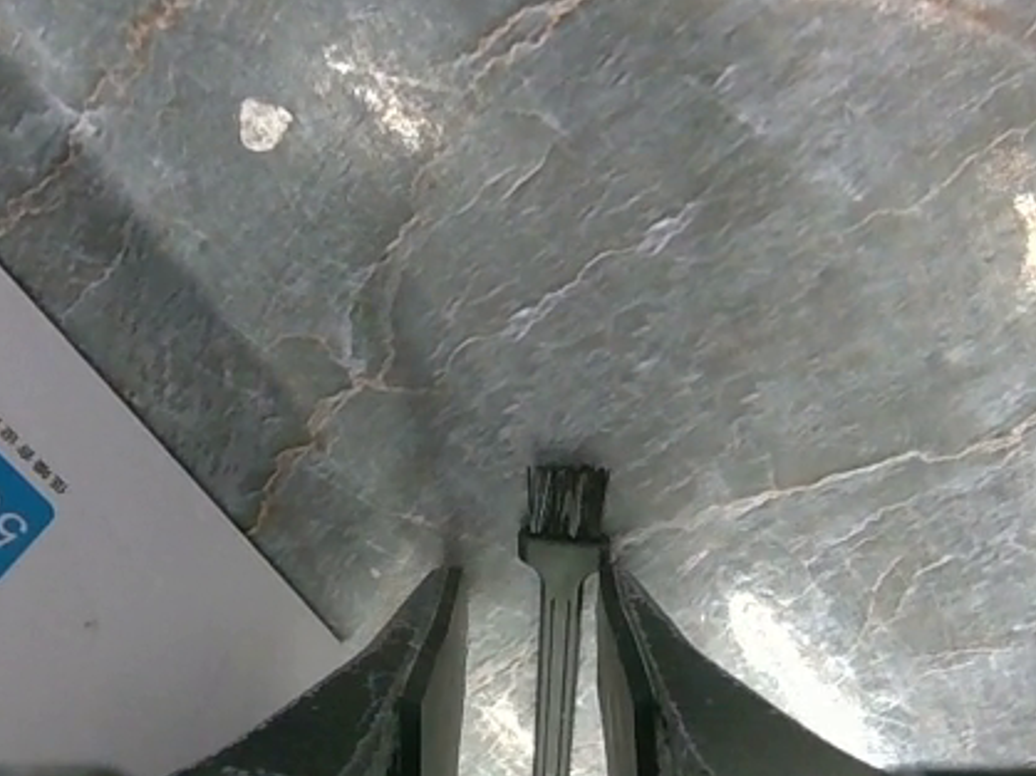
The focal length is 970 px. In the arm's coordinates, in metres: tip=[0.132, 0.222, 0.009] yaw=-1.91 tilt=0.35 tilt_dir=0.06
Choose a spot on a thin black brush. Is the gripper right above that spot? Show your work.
Thin black brush: at (558, 544)
Going straight down, the gripper lands at: (534, 585)
Gap right in the picture ≈ 0.004 m
Gap up in the picture ≈ 0.009 m
Picture right, in the arm's axes = (cos(yaw), sin(yaw)) = (cos(-1.91), sin(-1.91)) = (-0.333, -0.943)
Picture up, in the arm's axes = (-sin(yaw), cos(yaw)) = (0.943, -0.333)
Move = gap right × picture right + gap up × picture up = 0.004 × (-0.333, -0.943) + 0.009 × (0.943, -0.333) = (0.007, -0.007) m
New position = tip + move = (0.132, 0.222) + (0.007, -0.007) = (0.139, 0.215) m
Length of the move = √(0.007² + (-0.007)²) = 0.010 m
Lined up (within 0.02 m)? 0.010 < 0.02, so yes
